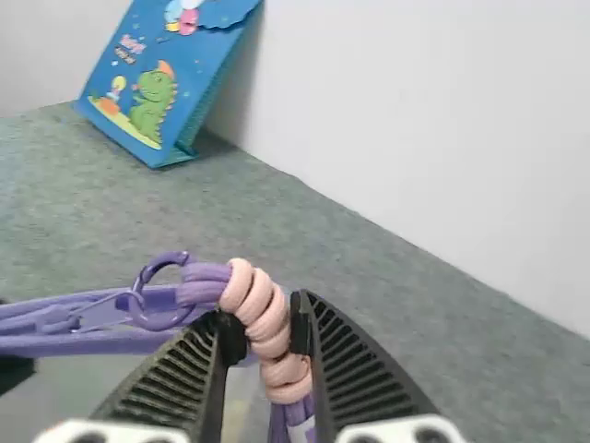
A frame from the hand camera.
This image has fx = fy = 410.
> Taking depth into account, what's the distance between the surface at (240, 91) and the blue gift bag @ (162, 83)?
10.8 cm
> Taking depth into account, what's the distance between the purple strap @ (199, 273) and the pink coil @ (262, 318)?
2.4 cm
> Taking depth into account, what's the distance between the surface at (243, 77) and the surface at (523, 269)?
44.2 cm
